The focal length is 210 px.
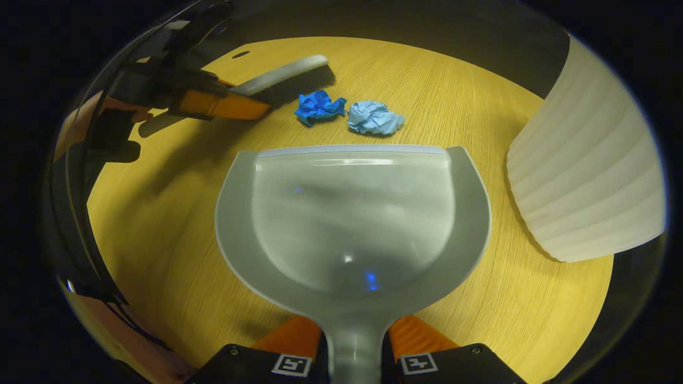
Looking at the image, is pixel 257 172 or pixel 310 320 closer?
pixel 310 320

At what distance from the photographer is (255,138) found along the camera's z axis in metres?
0.24

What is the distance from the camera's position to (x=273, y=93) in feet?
0.87

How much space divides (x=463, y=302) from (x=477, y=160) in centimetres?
17.2

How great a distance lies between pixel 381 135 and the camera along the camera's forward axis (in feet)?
0.72

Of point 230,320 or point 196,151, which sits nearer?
point 230,320

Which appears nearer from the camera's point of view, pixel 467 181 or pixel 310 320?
pixel 310 320

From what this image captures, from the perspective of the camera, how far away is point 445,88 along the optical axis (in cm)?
25.9

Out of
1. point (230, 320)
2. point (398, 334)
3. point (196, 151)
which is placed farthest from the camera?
point (196, 151)

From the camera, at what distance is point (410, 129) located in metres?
0.22

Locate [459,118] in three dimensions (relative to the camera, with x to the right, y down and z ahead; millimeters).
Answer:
(152, -116, 228)

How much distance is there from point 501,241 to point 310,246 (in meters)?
0.18

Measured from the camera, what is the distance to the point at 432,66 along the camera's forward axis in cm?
29.6

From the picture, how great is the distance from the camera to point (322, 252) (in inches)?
6.37

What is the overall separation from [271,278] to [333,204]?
0.09m

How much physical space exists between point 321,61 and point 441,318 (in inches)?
14.43

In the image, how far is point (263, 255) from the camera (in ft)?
0.52

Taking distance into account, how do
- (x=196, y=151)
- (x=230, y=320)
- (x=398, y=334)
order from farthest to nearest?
(x=196, y=151)
(x=230, y=320)
(x=398, y=334)

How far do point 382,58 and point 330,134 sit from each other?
0.799 ft

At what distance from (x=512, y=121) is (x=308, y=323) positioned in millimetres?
387

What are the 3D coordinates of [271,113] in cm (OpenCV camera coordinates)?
(-9.6, -12.3, 25.5)

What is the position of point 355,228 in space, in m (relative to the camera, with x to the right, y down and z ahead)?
(0.011, 0.033, 0.168)

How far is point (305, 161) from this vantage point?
18.7 cm
